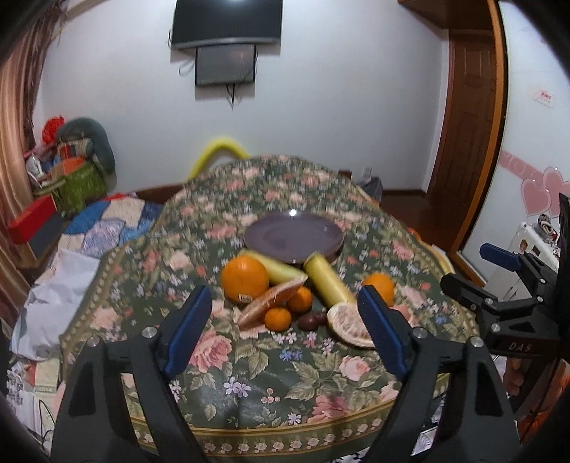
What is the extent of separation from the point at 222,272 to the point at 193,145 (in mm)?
1403

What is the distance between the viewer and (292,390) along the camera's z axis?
0.181 meters

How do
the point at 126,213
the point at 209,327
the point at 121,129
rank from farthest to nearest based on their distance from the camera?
the point at 121,129 → the point at 126,213 → the point at 209,327

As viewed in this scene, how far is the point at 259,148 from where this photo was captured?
1.535 meters

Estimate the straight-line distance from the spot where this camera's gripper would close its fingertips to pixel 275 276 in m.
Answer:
0.194

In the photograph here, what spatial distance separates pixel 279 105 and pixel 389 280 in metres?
1.481

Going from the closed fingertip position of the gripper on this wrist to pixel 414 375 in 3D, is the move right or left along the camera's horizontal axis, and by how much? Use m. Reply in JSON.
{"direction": "right", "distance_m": 0.041}

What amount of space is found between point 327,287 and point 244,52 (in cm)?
146.9

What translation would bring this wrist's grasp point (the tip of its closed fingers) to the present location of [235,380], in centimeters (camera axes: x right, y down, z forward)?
(-5.3, 12.5, 5.7)

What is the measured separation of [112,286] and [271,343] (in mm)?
319

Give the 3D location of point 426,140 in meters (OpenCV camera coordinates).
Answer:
(1.488, -0.942, 1.823)

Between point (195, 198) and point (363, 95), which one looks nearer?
point (195, 198)

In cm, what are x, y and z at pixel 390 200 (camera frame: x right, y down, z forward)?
(108.1, -30.5, 207.0)

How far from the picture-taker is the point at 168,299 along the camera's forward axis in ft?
0.868

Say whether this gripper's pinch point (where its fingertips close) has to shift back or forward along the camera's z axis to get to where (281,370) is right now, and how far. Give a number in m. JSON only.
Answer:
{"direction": "forward", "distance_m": 0.071}

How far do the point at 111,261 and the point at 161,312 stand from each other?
8.61 inches

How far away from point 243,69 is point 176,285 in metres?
1.395

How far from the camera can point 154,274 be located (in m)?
0.312

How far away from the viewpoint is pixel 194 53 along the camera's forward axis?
3.337 feet

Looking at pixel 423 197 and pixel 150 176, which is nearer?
pixel 150 176

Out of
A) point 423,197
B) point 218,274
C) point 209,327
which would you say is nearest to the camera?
point 209,327

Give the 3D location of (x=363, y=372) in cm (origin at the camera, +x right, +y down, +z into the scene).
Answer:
(8.7, 16.0, 19.7)

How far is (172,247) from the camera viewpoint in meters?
0.364

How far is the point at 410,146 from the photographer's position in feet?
5.999

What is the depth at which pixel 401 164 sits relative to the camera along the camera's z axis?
192.9cm

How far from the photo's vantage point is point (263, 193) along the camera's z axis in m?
0.624

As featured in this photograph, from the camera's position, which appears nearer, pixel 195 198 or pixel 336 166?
pixel 195 198
